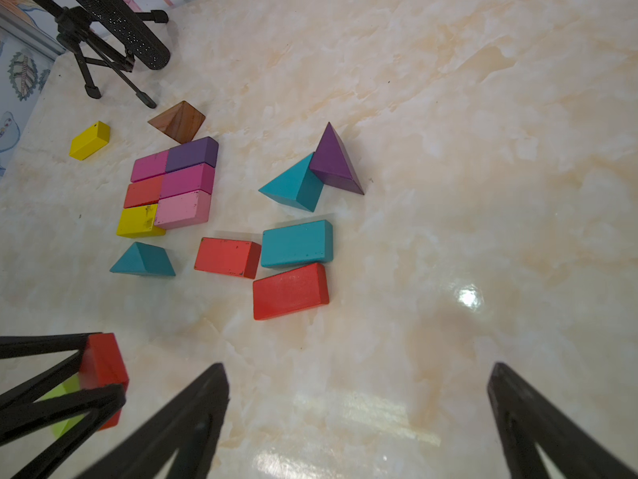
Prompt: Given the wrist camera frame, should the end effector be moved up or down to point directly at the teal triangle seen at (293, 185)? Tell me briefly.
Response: The answer is up.

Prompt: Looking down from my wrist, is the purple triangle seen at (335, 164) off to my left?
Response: Yep

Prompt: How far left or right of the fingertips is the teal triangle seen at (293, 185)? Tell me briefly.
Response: 5.3 cm to the left, approximately.

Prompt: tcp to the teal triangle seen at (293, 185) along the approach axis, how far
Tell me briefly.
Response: About 14.6 cm, forward only.

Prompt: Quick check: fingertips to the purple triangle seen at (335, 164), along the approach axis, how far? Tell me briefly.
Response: About 14.6 cm, forward only.

